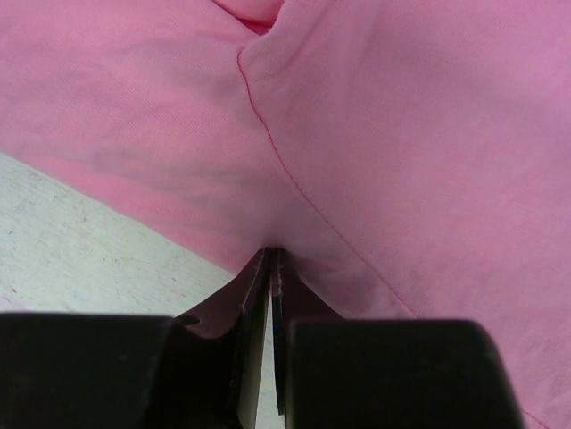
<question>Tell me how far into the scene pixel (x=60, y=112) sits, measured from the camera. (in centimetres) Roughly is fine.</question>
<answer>14</answer>
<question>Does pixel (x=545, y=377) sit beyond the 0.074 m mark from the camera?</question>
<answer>Yes</answer>
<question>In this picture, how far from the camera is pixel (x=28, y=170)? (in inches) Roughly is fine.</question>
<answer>6</answer>
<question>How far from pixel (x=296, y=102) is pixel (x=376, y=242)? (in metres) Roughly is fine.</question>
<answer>0.06</answer>
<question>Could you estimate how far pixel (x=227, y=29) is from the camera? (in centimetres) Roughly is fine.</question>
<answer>12</answer>
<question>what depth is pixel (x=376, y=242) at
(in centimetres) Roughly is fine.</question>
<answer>13</answer>
